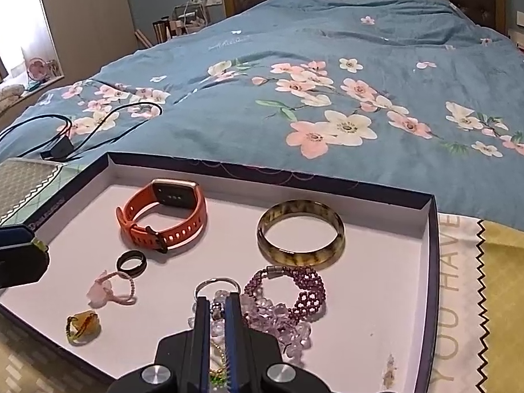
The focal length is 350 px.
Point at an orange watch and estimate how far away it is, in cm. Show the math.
Pixel: (169, 193)
Edge pixels: (130, 240), (199, 188)
Size in the image = sqrt((199 - 130)^2 + (240 - 188)^2) = 86 px
Real size ≈ 6.7 cm
Depth = focal length * real size / size in the image = 350 * 6.7 / 86 = 27.3 cm
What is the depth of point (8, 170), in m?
0.444
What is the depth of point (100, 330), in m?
0.211
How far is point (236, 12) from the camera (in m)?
2.041
